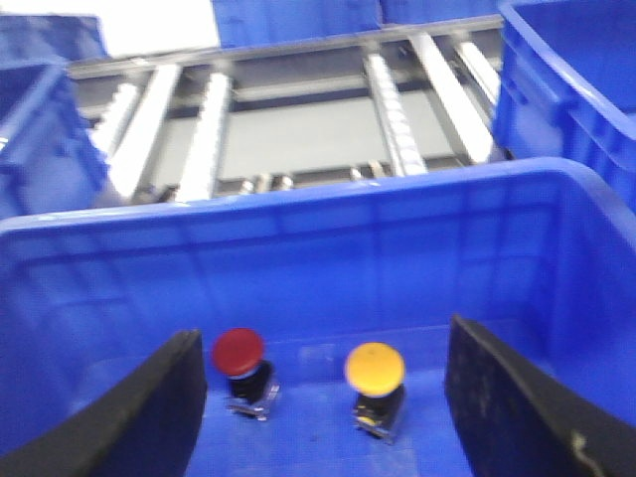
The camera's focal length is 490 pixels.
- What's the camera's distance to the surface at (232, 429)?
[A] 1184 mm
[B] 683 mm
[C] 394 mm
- C
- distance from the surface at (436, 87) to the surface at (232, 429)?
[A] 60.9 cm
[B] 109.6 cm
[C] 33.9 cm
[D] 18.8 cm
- A
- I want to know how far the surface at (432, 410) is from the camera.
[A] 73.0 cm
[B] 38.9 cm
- B
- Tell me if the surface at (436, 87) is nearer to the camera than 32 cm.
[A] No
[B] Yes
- A
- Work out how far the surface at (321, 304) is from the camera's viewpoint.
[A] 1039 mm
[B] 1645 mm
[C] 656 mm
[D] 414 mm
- D
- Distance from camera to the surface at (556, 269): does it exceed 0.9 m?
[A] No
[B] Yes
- A
